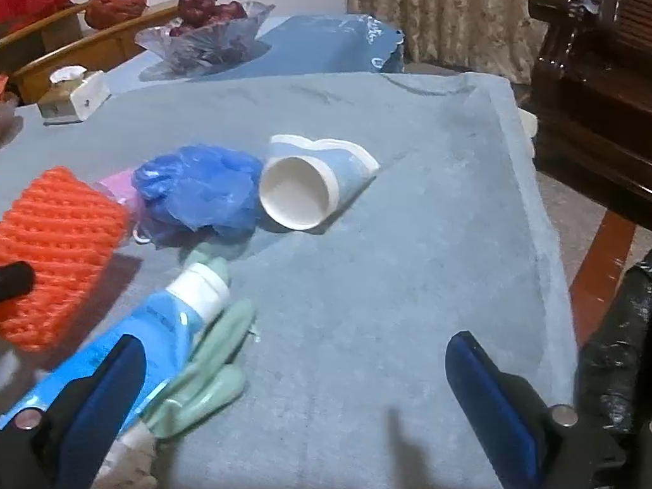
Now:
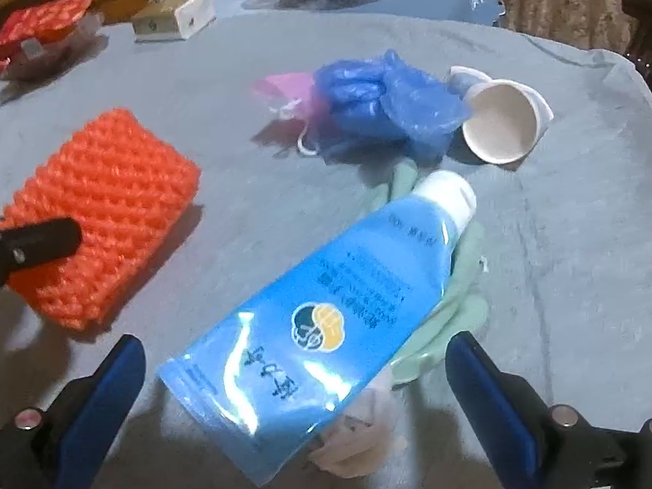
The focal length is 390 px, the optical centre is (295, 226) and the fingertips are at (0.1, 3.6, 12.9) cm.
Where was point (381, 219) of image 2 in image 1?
[143, 309]
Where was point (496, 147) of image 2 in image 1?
[299, 215]
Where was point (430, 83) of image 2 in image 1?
[236, 163]
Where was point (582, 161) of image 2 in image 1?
[410, 205]
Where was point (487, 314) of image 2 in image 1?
[243, 381]
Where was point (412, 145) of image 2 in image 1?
[214, 228]
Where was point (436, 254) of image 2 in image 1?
[176, 338]
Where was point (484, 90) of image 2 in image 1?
[272, 165]
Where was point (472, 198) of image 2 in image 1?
[219, 285]
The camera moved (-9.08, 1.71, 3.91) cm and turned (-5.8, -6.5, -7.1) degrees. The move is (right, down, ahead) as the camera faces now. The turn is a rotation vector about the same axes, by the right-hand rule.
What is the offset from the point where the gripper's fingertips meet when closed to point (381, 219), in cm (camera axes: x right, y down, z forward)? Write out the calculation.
Match in image 1: (143, 309)
Lens distortion: too large to triangulate
Depth ≈ 15.0 cm
Right of the camera = (x − centre x) × depth / focal length = (381 − 295) × 15.0 / 390 = 3.3 cm
Down from the camera = (y − centre y) × depth / focal length = (219 − 226) × 15.0 / 390 = -0.3 cm
From the fingertips = (right, down, depth) − fingertips = (3.3, -0.3, 15.0) − (0.1, 3.6, 12.9) = (3.2, -3.9, 2.1) cm
Would closing now pinch that exact spot? no
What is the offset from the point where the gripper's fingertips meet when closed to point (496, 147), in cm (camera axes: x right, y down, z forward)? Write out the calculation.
Match in image 1: (299, 215)
Lens distortion: too large to triangulate
Depth ≈ 21.6 cm
Right of the camera ≈ 12.5 cm
Down from the camera ≈ -4.9 cm
From the fingertips = (right, down, depth) − fingertips = (12.5, -4.9, 21.6) − (0.1, 3.6, 12.9) = (12.4, -8.5, 8.7) cm
Would closing now pinch that exact spot? no
